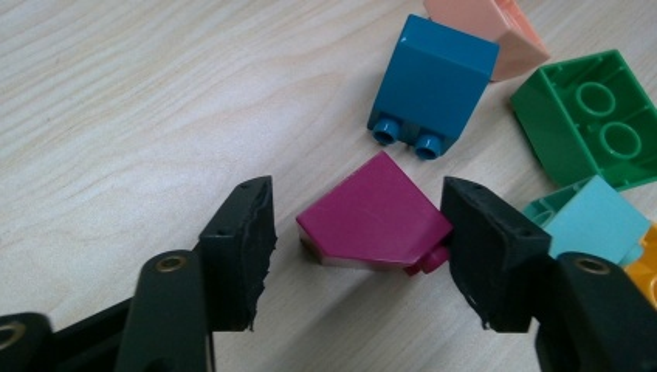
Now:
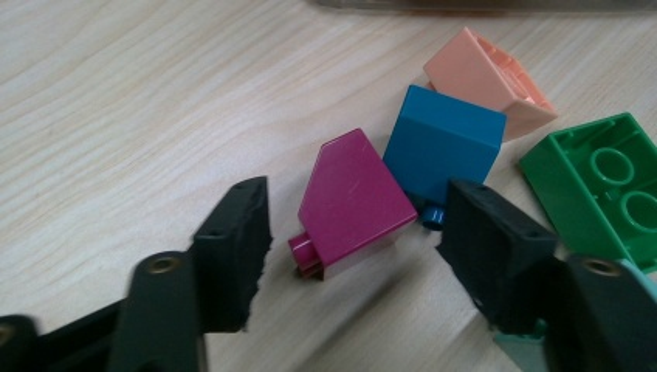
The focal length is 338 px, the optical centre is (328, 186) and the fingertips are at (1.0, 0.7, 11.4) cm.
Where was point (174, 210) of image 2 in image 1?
[181, 136]
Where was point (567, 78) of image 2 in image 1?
[564, 23]
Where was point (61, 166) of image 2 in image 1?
[70, 93]
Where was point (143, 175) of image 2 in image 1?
[150, 104]
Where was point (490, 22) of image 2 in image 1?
out of view
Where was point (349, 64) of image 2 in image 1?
[350, 3]
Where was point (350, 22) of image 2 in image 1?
out of view
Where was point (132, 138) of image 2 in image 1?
[139, 68]
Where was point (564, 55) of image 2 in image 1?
out of view
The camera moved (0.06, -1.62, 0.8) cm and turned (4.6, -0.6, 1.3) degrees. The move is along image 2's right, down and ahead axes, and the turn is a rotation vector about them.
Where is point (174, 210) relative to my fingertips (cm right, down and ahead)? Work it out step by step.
Same point in image 1: (181, 136)
Lens distortion: small
Without the rotation = (181, 136) rotated by (-4.6, 0.6, -1.3) degrees = (186, 167)
Parallax in y = 167 - 210 = -43 px
Pixels from centre = 167 - 186 = -19 px
Depth = (focal length * move down - pixels from centre * move ahead) / parallax = (338 * (-1.62) - (-19) * 0.8) / (-43) = (-547.56 - (-15.2)) / (-43) = -532.36 / (-43) = 12.4 cm
Right of the camera = (x - centre x) * depth / focal length = (174 - 328) * 12.4 / 338 = -5.6 cm
Down from the camera = (y - centre y) * depth / focal length = (210 - 186) * 12.4 / 338 = 0.9 cm
From the fingertips = (right, down, depth) - fingertips = (-5.6, 0.9, 12.4) - (1.0, 0.7, 11.4) = (-6.6, 0.2, 1.0) cm
If I closed now, would that point be between the fingertips? no
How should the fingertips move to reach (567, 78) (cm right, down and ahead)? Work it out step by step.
Same point in image 1: (564, 23)
Lens distortion: small
Without the rotation = (564, 23) rotated by (-4.6, 0.6, -1.3) degrees = (558, 49)
Parallax in y = 49 - 78 = -29 px
Pixels from centre = 49 - 186 = -137 px
Depth = (focal length * move down - pixels from centre * move ahead) / parallax = (338 * (-1.62) - (-137) * 0.8) / (-29) = (-547.56 - (-109.6)) / (-29) = -437.96 / (-29) = 15.1 cm
Right of the camera = (x - centre x) * depth / focal length = (567 - 328) * 15.1 / 338 = 10.7 cm
Down from the camera = (y - centre y) * depth / focal length = (78 - 186) * 15.1 / 338 = -4.8 cm
From the fingertips = (right, down, depth) - fingertips = (10.7, -4.8, 15.1) - (1.0, 0.7, 11.4) = (9.7, -5.5, 3.7) cm
If I closed now, would that point be between the fingertips? no
